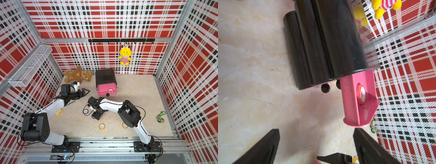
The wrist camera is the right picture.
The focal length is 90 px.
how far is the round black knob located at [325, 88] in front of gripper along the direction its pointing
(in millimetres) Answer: 193 millimetres.
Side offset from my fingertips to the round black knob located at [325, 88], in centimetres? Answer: 3.1 centimetres to the right.
